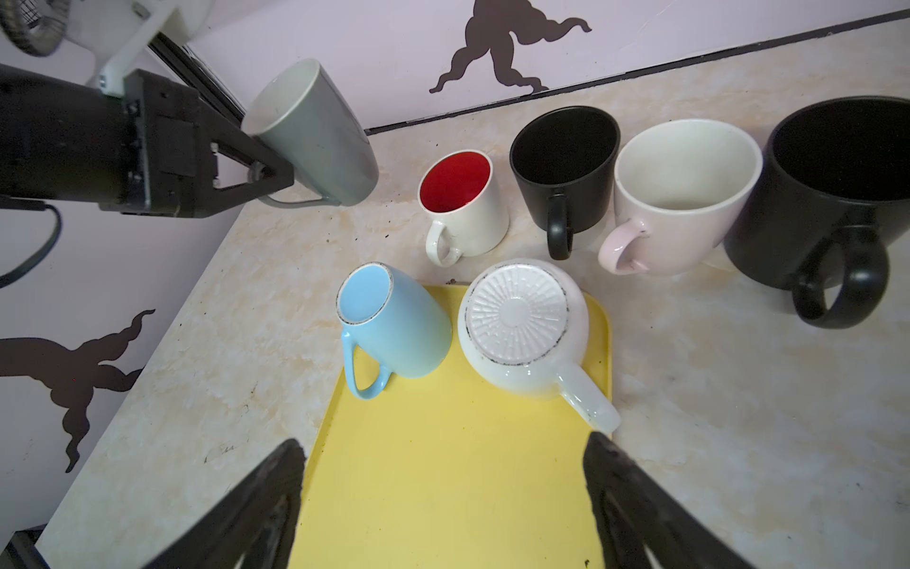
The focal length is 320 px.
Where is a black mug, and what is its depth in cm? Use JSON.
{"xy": [567, 162], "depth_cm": 31.9}
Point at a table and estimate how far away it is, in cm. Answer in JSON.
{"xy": [222, 320], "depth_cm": 51.7}
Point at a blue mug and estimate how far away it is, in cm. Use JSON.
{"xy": [394, 324], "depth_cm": 26.5}
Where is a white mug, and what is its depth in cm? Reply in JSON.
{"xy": [517, 324], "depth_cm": 22.2}
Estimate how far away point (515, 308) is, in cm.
22.8
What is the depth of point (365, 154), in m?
0.28
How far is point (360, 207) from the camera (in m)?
0.52
